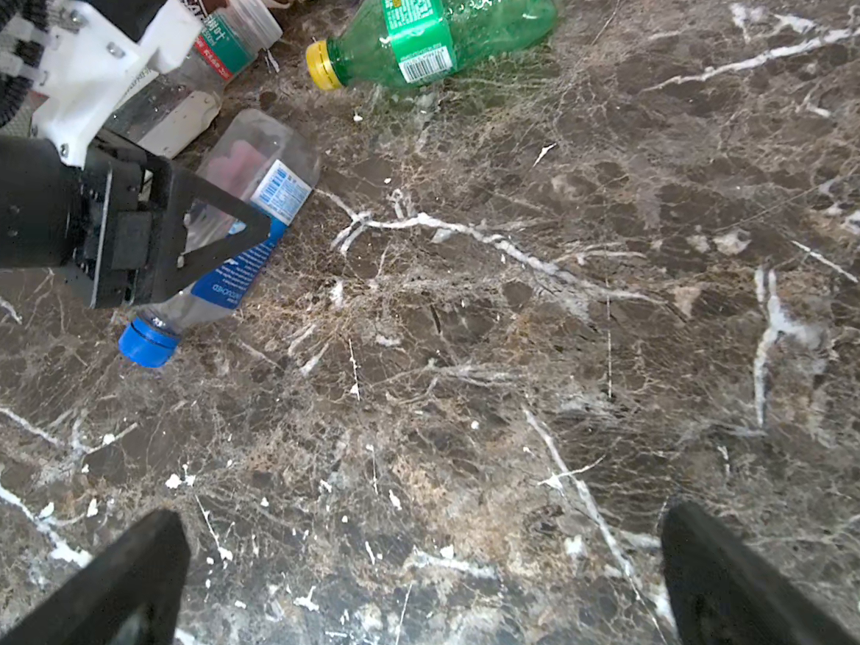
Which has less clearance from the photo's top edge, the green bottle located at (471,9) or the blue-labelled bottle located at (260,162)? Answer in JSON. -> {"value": "the green bottle"}
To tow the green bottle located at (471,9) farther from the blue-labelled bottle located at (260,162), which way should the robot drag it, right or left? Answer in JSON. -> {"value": "right"}
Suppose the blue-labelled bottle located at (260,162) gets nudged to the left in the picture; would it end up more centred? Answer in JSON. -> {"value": "no"}
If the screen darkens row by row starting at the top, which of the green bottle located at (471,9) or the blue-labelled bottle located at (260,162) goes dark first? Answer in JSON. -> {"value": "the green bottle"}
